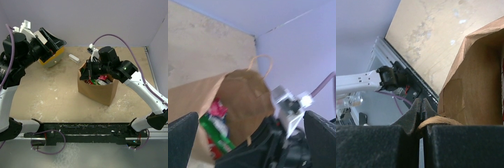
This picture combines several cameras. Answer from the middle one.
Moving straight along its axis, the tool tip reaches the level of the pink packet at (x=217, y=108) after 226 mm.
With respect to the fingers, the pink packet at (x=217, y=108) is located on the left.
